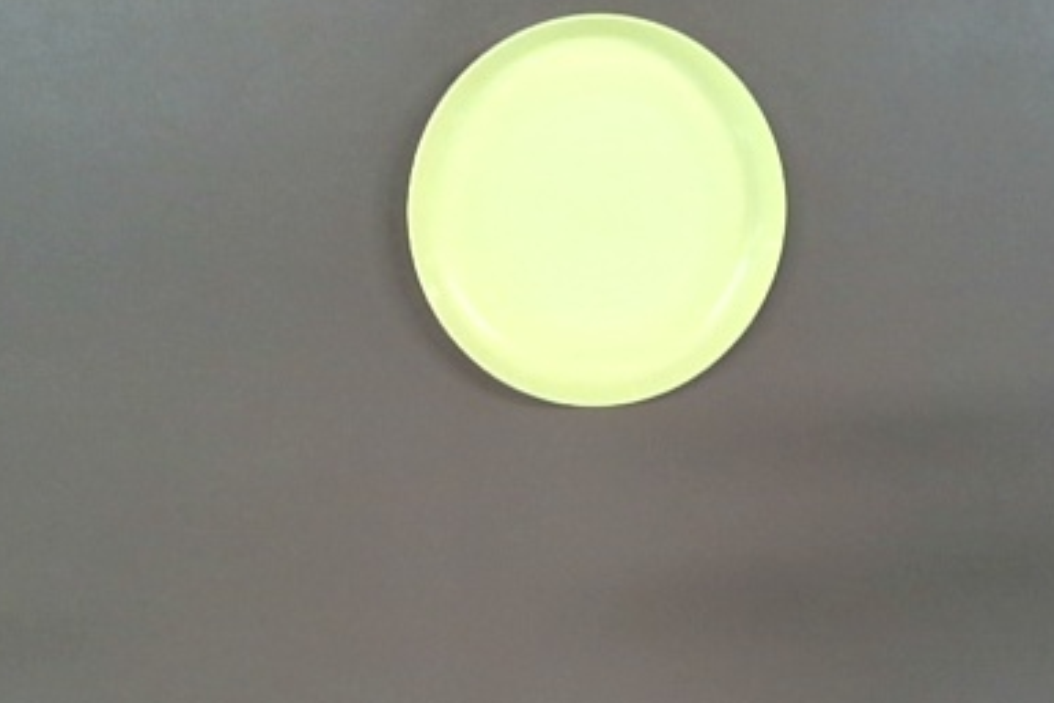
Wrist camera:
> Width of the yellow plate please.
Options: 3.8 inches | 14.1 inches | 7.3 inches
7.3 inches
